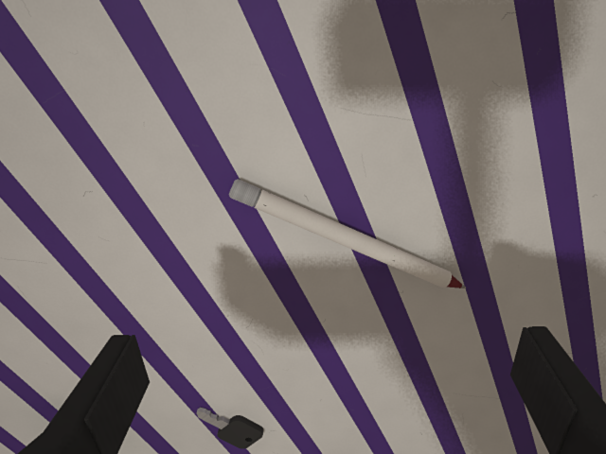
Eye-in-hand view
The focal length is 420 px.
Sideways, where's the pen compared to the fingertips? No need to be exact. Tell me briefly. Roughly 5 millimetres right.
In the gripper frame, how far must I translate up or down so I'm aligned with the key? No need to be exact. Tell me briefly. Around 122 millimetres down, I think.
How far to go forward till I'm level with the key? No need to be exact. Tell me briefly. About 65 millimetres, forward only.
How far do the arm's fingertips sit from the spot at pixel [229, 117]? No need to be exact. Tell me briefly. The fingertips are 88 millimetres from the spot at pixel [229, 117].
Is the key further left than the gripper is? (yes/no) Yes.
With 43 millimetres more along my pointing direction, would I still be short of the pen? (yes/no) Yes.
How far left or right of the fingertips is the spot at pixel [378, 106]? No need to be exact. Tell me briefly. 18 millimetres right or so.
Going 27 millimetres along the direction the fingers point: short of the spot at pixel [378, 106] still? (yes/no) Yes.
